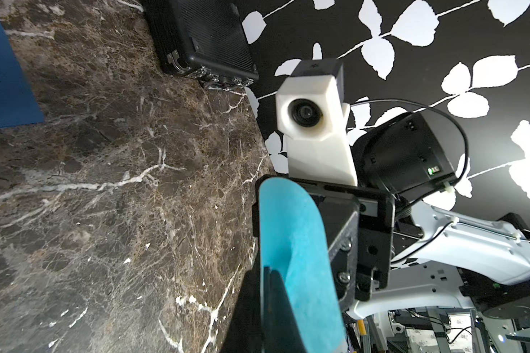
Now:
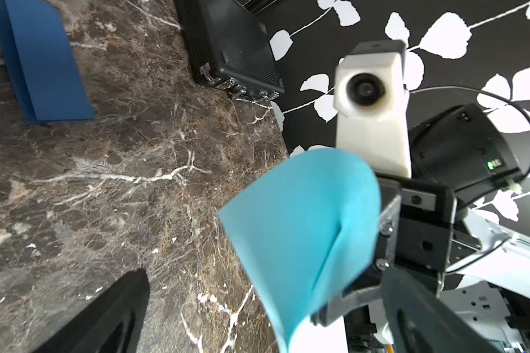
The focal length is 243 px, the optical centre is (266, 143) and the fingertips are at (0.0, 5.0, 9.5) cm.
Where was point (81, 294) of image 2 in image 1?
[43, 322]
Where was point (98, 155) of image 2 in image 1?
[52, 163]
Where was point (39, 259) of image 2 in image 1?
out of view
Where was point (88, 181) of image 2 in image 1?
[42, 195]
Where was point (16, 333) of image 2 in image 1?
out of view
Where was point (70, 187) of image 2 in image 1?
[20, 205]
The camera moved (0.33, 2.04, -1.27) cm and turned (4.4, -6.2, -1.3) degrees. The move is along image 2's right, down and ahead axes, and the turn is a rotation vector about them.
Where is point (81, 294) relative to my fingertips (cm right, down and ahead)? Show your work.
In image 1: (43, 322)
Lens distortion: small
With the camera's turn undone = (43, 322) rotated by (-4.4, 6.2, 1.3) degrees = (72, 330)
Shift in y = 330 - 294 = 36 px
Pixels from centre = 330 - 143 = 187 px
Depth = (focal length · move down - pixels from centre · move ahead) / shift = (243 · 2.04 - 187 · (-1.27)) / 36 = (495.72 - (-237.49)) / 36 = 733.21 / 36 = 20.4 cm
Right of the camera ≈ -15.6 cm
Down from the camera ≈ 11.9 cm
From the fingertips = (right, down, depth) - fingertips = (-15.6, 11.9, 20.4) - (0.0, 5.0, 9.5) = (-15.6, 6.9, 10.9) cm
Would the fingertips close on that exact spot? no
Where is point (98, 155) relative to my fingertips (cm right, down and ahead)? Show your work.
In image 1: (52, 163)
Lens distortion: small
With the camera's turn undone = (52, 163) rotated by (-4.4, 6.2, 1.3) degrees = (93, 175)
Shift in y = 175 - 155 = 20 px
Pixels from centre = 175 - 143 = 32 px
Depth = (focal length · move down - pixels from centre · move ahead) / shift = (243 · 2.04 - 32 · (-1.27)) / 20 = (495.72 - (-40.64)) / 20 = 536.36 / 20 = 26.8 cm
Right of the camera = (x - centre x) · depth / focal length = (98 - 266) · 26.8 / 243 = -18.5 cm
Down from the camera = (y - centre y) · depth / focal length = (155 - 143) · 26.8 / 243 = 1.3 cm
From the fingertips = (right, down, depth) - fingertips = (-18.5, 1.3, 26.8) - (0.0, 5.0, 9.5) = (-18.5, -3.7, 17.3) cm
Would the fingertips close on that exact spot? no
